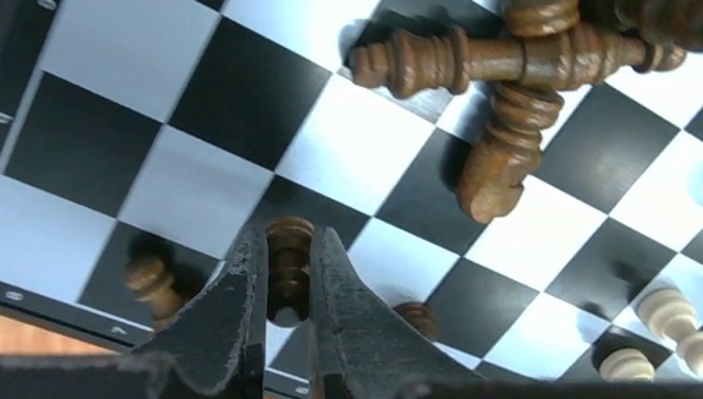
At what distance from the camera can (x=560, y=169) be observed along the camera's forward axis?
0.597 feet

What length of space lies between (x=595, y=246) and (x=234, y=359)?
15.3cm

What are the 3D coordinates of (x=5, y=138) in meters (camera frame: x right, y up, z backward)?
(-0.086, 0.015, -0.148)

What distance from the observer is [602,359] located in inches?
8.92

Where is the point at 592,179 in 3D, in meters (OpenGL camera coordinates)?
(0.069, 0.006, -0.186)

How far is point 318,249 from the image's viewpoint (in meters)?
0.124

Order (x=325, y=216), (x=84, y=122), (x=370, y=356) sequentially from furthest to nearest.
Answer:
(x=325, y=216), (x=84, y=122), (x=370, y=356)

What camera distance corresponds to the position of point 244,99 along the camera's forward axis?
0.154 meters

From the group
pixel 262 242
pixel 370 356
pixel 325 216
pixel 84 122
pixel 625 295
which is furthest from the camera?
pixel 625 295

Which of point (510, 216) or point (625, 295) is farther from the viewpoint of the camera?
point (625, 295)

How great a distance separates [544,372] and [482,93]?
111 millimetres

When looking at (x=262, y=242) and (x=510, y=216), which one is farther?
(x=510, y=216)

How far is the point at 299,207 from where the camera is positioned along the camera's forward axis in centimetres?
17.3

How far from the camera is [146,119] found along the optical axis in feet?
0.499

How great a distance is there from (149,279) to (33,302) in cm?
3.9

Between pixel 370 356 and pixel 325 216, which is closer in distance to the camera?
pixel 370 356

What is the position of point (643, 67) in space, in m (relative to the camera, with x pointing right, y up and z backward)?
(0.070, 0.032, -0.156)

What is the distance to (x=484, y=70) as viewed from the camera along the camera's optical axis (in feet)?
0.484

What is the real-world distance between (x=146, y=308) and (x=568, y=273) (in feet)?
0.427

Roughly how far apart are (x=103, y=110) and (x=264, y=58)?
0.138 ft

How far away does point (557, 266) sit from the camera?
0.658ft

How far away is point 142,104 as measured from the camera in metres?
0.150

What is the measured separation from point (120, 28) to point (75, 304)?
84mm
